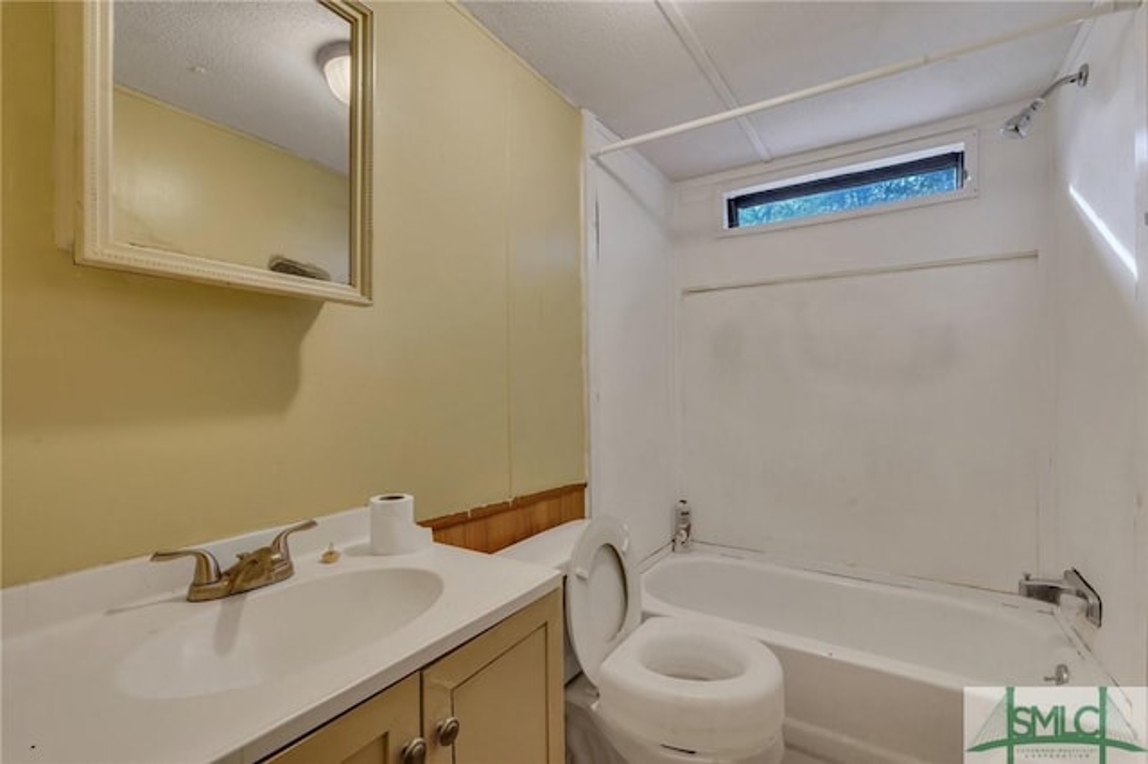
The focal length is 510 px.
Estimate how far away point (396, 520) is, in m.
1.094
